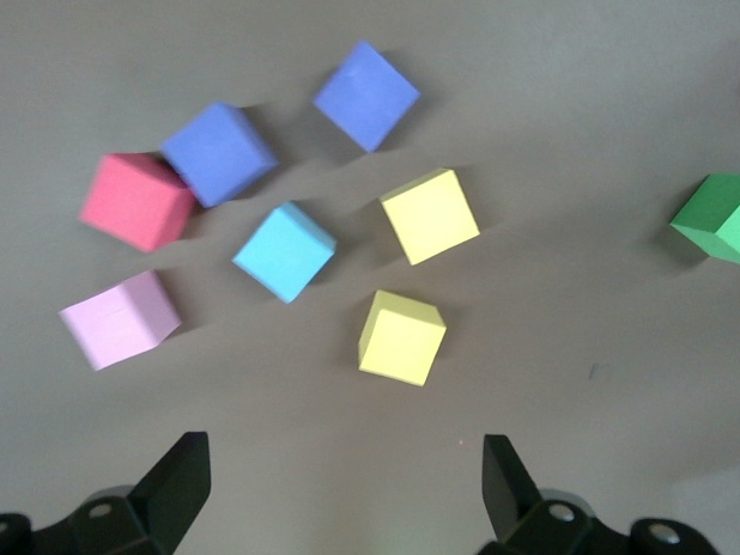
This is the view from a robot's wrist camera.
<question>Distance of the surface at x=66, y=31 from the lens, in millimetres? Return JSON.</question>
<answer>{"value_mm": 398}</answer>
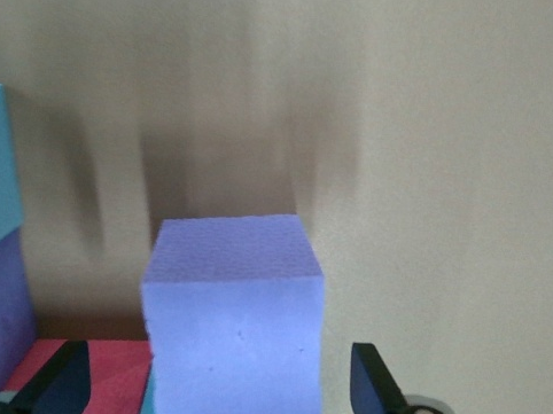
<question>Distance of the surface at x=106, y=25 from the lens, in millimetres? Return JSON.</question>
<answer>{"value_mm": 166}</answer>
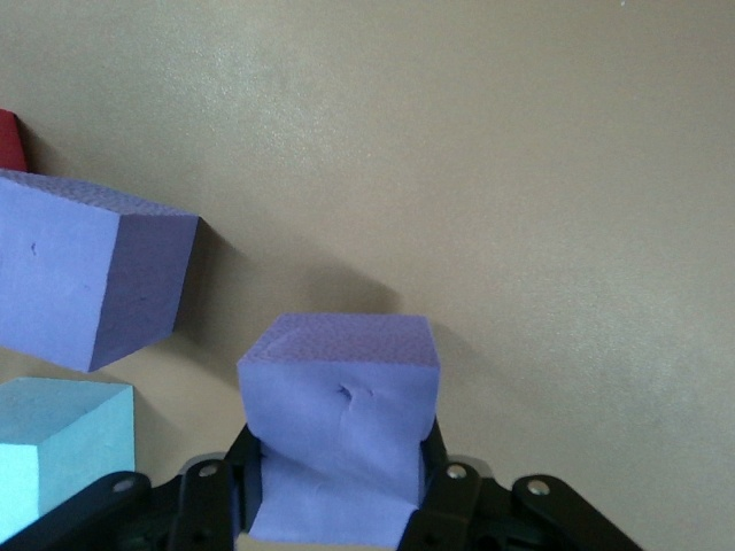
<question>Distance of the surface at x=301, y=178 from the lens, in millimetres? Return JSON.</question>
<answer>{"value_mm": 202}</answer>
